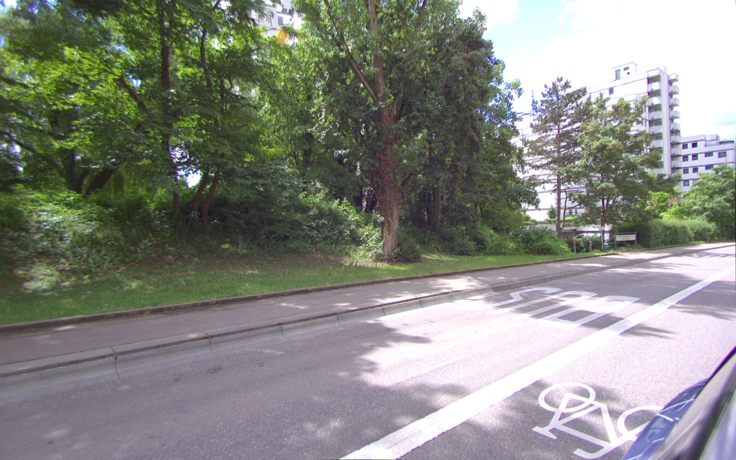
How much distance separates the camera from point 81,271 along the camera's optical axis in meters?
9.36

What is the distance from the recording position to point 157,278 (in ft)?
31.0

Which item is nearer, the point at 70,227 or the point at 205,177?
the point at 70,227

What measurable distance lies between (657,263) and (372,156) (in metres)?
12.3

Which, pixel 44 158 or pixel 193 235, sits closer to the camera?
pixel 193 235

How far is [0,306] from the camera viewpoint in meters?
6.49

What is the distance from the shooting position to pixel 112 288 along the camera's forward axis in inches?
332

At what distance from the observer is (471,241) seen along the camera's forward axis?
792 inches

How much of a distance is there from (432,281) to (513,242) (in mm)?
14758

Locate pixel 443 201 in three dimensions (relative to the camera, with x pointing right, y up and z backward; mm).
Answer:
(5092, 1471, -24127)

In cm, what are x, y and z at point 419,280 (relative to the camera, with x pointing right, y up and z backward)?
(145, -134, -970)

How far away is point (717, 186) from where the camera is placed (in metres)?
38.3

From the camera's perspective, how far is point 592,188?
2395cm

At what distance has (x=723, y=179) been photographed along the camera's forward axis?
127 feet

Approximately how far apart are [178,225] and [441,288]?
30.4 feet

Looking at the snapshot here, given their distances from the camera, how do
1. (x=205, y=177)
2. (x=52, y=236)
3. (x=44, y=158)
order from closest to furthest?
(x=52, y=236), (x=205, y=177), (x=44, y=158)

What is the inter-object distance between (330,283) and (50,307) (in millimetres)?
4870

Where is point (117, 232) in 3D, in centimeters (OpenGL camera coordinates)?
(-730, -21, -1132)

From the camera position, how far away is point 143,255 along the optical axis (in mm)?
10606

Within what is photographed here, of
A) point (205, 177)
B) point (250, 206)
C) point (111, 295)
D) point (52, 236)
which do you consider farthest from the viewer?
point (250, 206)

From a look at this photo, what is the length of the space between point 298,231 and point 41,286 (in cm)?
765

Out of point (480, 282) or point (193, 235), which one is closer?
point (480, 282)

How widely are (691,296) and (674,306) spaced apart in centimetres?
171
